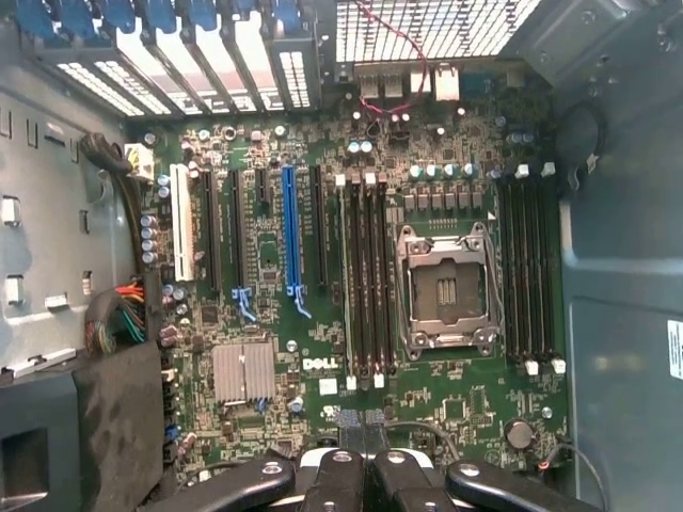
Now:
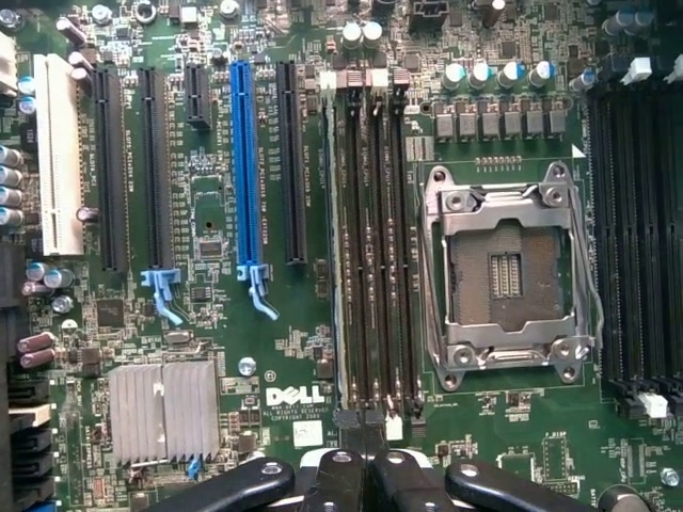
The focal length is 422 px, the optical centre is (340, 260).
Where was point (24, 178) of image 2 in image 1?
[158, 234]
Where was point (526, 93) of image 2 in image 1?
[460, 180]
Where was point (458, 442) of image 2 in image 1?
[418, 391]
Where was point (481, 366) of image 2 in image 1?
[432, 345]
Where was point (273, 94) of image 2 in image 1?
[307, 182]
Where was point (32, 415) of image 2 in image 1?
[167, 374]
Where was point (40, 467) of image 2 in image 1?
[171, 405]
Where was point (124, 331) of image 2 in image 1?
[217, 325]
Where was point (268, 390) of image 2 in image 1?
[304, 360]
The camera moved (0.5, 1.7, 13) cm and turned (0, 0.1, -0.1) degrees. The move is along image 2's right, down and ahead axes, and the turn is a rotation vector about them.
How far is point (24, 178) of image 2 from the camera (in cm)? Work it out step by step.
Match in image 1: (158, 234)
Lens distortion: small
With the camera's turn undone = (158, 234) rotated by (0, -0.1, 0.1) degrees = (157, 234)
Parallax in x = 157 − 24 = 133 px
Pixels from centre = 157 − 340 = -183 px
Depth = (focal length × move right − pixels from centre × move ahead) / parallax = (422 × 0.5 − (-183) × 13) / 133 = (211 − (-2379)) / 133 = 2590 / 133 = 19.5 cm
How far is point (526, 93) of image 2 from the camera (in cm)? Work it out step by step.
Match in image 1: (460, 180)
Lens distortion: small
With the camera's turn undone = (460, 180) rotated by (0, -0.1, 0.1) degrees = (459, 180)
Parallax in y = 180 − 93 = 87 px
Pixels from centre = 180 − 260 = -80 px
Depth = (focal length × move down − pixels from centre × move ahead) / parallax = (422 × 1.7 − (-80) × 13) / 87 = (717.4 − (-1040)) / 87 = 1757.4 / 87 = 20.2 cm
